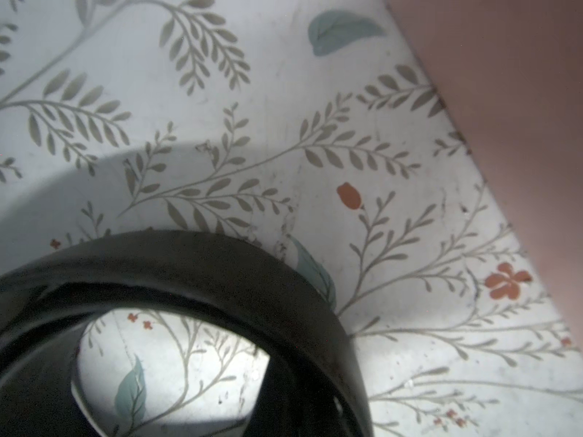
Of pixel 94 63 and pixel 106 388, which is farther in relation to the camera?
pixel 106 388

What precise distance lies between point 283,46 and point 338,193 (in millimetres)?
48

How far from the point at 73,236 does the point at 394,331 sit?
0.130 meters

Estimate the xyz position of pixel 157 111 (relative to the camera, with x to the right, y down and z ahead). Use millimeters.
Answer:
(-46, -34, 86)

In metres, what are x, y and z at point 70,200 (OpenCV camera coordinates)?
(-0.084, -0.006, 0.096)

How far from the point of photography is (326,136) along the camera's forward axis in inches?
3.23

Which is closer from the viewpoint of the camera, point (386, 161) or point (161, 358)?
point (386, 161)

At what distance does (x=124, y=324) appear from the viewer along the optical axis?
106 mm

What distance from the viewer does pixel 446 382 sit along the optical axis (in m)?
0.098

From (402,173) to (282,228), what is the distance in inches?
1.81

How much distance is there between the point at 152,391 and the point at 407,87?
153 mm

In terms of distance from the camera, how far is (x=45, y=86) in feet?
0.286

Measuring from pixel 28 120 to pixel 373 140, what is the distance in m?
0.123

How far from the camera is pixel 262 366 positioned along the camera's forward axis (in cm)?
10.4

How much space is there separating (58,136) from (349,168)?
105 mm

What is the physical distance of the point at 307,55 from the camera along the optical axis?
0.078m

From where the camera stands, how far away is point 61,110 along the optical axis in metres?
0.088

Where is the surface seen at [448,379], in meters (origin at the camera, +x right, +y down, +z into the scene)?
(0.063, 0.060, 0.097)

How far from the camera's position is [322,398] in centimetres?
7.0

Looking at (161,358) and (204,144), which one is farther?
(161,358)

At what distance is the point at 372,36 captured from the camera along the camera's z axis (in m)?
0.075
